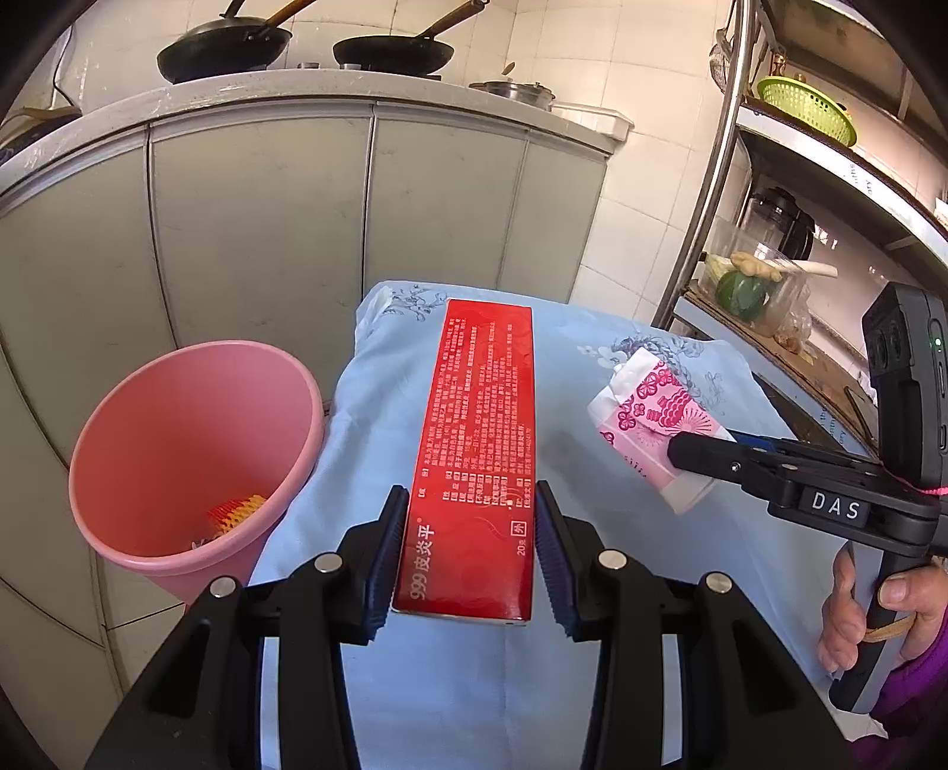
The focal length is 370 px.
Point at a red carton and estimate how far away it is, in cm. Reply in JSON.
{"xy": [468, 531], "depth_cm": 10.4}
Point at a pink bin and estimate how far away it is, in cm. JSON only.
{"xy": [212, 423], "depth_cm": 29.8}
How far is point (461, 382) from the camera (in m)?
0.138
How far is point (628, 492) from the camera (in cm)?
24.2
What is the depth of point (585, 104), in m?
0.851
